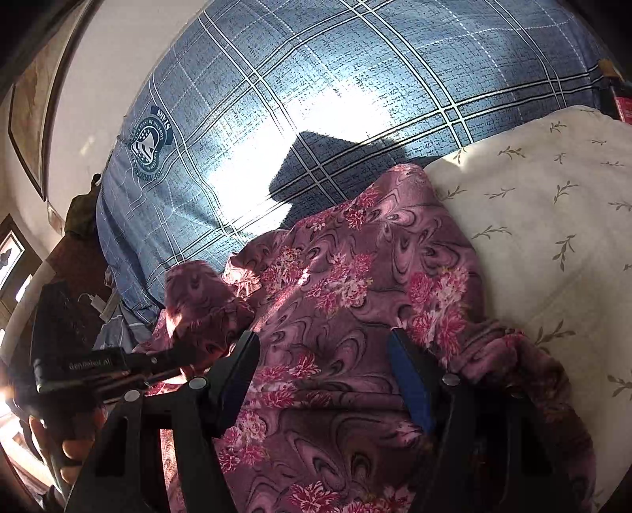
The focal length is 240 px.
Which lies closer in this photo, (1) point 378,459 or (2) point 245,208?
(1) point 378,459

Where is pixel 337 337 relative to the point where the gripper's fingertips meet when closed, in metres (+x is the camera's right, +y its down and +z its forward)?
(0.011, 0.005, 0.006)

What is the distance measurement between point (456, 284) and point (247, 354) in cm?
10.4

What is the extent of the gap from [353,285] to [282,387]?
7.9 centimetres

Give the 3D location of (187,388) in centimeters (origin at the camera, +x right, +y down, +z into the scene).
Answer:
(-4.6, 4.3, 6.9)

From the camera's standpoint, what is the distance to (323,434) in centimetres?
9.1

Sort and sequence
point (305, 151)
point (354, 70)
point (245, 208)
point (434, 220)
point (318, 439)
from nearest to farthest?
point (318, 439), point (434, 220), point (354, 70), point (305, 151), point (245, 208)

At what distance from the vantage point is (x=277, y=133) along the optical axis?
247mm

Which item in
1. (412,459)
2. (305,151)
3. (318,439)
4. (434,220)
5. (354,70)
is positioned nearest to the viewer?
(412,459)

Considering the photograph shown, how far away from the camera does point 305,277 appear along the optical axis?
0.659 ft

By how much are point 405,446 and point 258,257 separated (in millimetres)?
238

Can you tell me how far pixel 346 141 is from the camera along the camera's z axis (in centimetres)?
22.6

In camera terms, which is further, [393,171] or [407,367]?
[393,171]

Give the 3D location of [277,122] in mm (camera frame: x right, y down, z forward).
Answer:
(-46, -166, 240)

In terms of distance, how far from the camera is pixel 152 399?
0.205 ft

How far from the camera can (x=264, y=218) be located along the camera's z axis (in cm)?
30.8

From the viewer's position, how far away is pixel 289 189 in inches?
10.88

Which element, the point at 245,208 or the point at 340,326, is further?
the point at 245,208

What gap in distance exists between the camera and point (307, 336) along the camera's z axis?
0.151 metres

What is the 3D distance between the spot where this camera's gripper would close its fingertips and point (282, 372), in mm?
33

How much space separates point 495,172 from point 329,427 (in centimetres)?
20.0

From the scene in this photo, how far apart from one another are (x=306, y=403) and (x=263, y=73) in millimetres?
321

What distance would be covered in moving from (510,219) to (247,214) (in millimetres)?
296

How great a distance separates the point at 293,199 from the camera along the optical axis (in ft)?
0.923

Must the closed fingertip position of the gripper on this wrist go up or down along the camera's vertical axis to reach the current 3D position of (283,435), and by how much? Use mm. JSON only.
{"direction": "down", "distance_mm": 52}

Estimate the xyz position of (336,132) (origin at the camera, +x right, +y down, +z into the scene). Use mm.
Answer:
(20, -140, 225)

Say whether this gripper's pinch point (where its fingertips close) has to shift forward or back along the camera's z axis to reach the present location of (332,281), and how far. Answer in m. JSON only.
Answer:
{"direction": "forward", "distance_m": 0.046}
